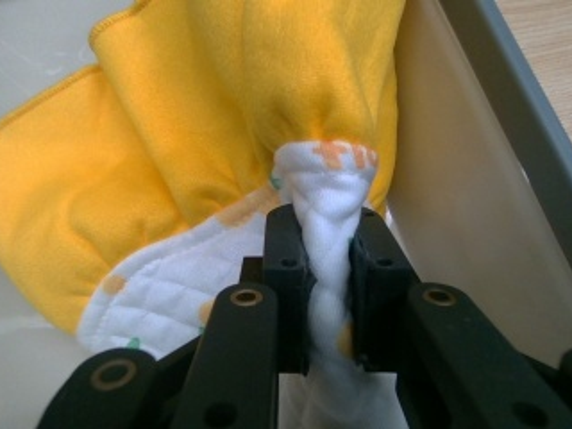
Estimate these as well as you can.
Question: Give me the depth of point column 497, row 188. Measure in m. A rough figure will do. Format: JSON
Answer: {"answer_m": 0.10}

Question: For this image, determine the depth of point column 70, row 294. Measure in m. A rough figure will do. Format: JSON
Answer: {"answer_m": 0.11}

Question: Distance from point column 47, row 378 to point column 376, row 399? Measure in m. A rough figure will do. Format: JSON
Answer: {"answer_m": 0.13}

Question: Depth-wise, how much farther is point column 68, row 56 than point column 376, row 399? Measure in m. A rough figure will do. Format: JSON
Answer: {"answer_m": 0.10}

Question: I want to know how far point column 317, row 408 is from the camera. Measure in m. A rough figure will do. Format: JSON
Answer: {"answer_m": 0.09}

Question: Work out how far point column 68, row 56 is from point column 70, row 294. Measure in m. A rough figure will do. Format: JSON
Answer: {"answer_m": 0.13}

